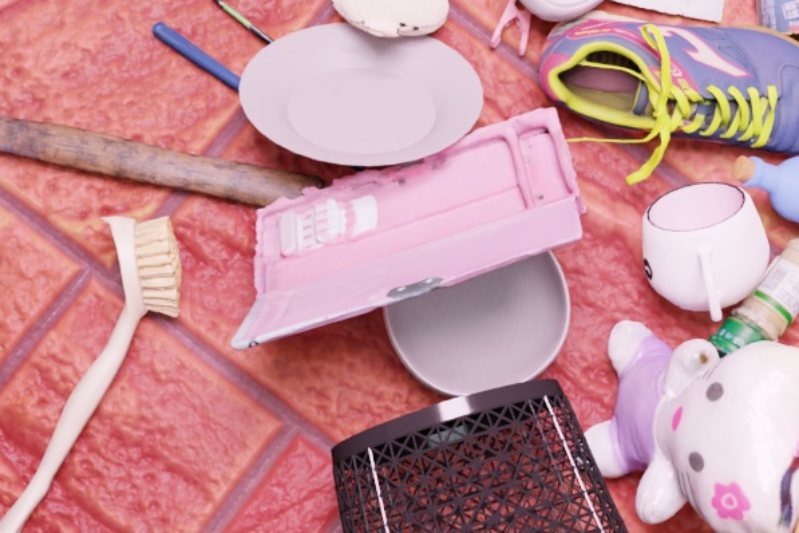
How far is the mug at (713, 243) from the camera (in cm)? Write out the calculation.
Edges: (712, 182), (712, 321)
True size ≈ 9.9 cm
Apparent size = 321 - 182 = 139 px
Focal length ≈ 1230 px
Depth = focal length × true size / apparent size = 1230 × 9.9 / 139 = 87.6 cm
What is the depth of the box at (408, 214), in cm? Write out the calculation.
Edges: (234, 336), (584, 211)
True size ≈ 24.7 cm
Apparent size = √((584 - 234)² + (336 - 211)²) = 372 px
Depth = focal length × true size / apparent size = 1230 × 24.7 / 372 = 81.7 cm
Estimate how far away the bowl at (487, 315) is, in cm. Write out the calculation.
Edges: (394, 351), (569, 292)
True size ≈ 13.4 cm
Apparent size = √((569 - 394)² + (351 - 292)²) = 185 px
Depth = focal length × true size / apparent size = 1230 × 13.4 / 185 = 89.1 cm
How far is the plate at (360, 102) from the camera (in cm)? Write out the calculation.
Edges: (239, 76), (479, 116)
True size ≈ 17.5 cm
Apparent size = √((479 - 239)² + (116 - 76)²) = 243 px
Depth = focal length × true size / apparent size = 1230 × 17.5 / 243 = 88.6 cm
